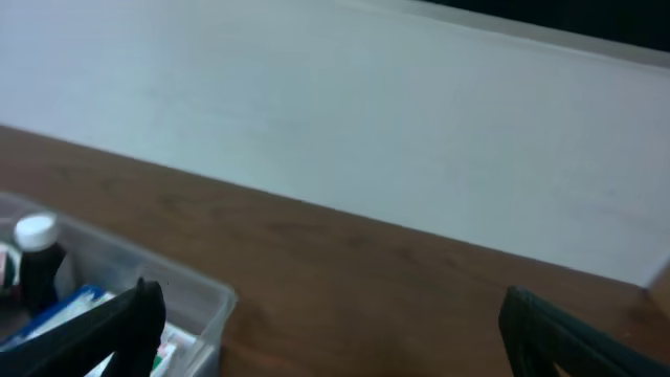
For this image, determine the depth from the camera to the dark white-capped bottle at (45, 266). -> 32.9 centimetres
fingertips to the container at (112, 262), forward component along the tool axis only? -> 22.5 centimetres
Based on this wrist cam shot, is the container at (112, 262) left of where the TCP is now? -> yes
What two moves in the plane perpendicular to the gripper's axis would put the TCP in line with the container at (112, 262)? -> left: 24.0 centimetres, down: 15.5 centimetres
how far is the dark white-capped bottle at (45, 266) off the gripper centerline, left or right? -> left: 28.2 centimetres
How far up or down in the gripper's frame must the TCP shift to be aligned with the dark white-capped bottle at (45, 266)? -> down: 13.6 centimetres
